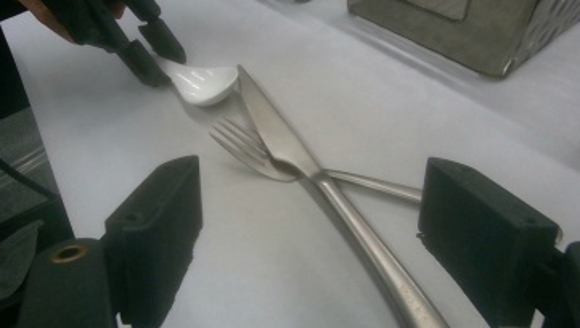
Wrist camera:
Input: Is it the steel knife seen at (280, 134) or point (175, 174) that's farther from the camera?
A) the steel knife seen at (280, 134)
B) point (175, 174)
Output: A)
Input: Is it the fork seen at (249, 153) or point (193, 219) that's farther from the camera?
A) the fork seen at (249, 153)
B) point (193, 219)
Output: A)
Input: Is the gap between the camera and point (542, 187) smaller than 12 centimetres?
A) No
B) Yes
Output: A)
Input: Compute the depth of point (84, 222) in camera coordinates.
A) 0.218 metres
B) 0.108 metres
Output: A)
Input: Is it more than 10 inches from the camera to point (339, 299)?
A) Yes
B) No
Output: B)
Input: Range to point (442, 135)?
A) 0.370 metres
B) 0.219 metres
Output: B)
